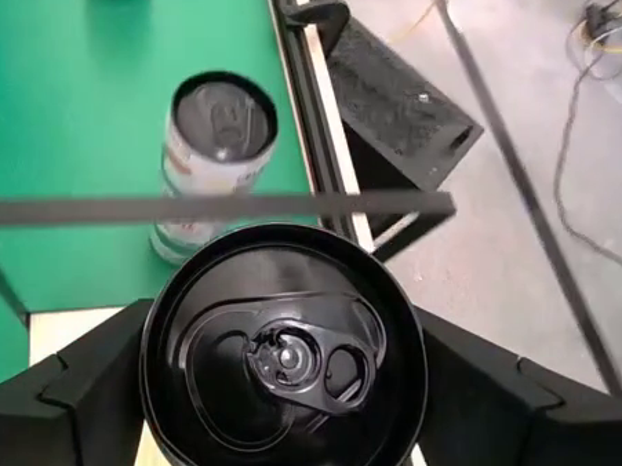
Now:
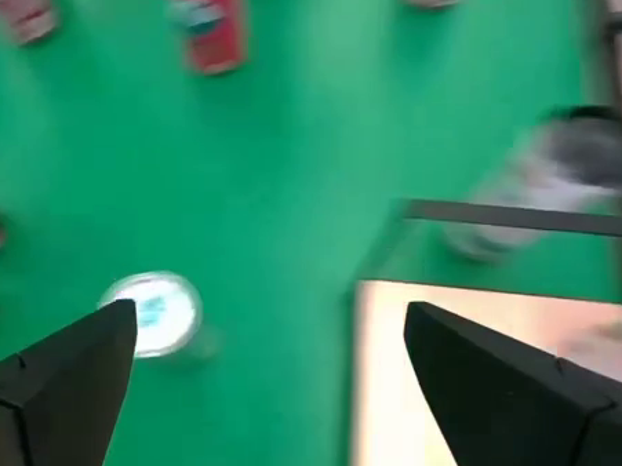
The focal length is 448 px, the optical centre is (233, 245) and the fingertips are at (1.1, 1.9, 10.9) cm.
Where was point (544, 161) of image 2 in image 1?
[175, 140]
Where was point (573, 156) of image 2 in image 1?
[199, 130]
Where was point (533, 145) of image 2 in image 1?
[171, 123]
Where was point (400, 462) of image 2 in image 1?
out of view
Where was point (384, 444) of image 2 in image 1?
out of view
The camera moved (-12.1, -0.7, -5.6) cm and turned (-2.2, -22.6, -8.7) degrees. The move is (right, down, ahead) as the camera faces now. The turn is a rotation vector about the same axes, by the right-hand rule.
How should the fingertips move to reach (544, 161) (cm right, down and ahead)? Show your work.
Same point in image 1: (175, 140)
Lens distortion: small
With the camera's turn undone = (175, 140) rotated by (2.2, 22.6, 8.7) degrees = (374, 123)
Disparity in x = 374 - 544 = -170 px
Pixels from centre = 374 - 233 = 141 px
Depth = (focal length × move right - pixels from centre × move ahead) / disparity = (448 × (-12.1) - 141 × (-5.6)) / (-170) = (-5420.8 - (-789.6)) / (-170) = -4631.2 / (-170) = 27.2 cm
Right of the camera ≈ 19.1 cm
Down from the camera ≈ -5.1 cm
Offset = (right, down, depth) - fingertips = (19.1, -5.1, 27.2) - (1.1, 1.9, 10.9) = (18.0, -7.0, 16.3) cm
Between the fingers? no
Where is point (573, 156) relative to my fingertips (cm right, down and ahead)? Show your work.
Same point in image 1: (199, 130)
Lens distortion: small
With the camera's turn undone = (199, 130) rotated by (2.2, 22.6, 8.7) degrees = (402, 114)
Disparity in x = 402 - 573 = -171 px
Pixels from centre = 402 - 233 = 169 px
Depth = (focal length × move right - pixels from centre × move ahead) / disparity = (448 × (-12.1) - 169 × (-5.6)) / (-171) = (-5420.8 - (-946.4)) / (-171) = -4474.4 / (-171) = 26.2 cm
Right of the camera ≈ 20.1 cm
Down from the camera ≈ -5.2 cm
Offset = (right, down, depth) - fingertips = (20.1, -5.2, 26.2) - (1.1, 1.9, 10.9) = (19.0, -7.1, 15.3) cm
Between the fingers? no
